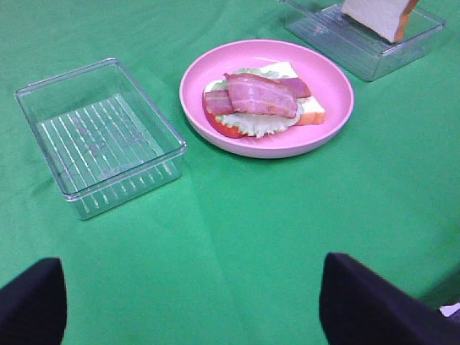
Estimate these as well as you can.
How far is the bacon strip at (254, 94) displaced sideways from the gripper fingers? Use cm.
Right: 7.6 cm.
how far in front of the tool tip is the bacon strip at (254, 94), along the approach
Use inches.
14.5 in.
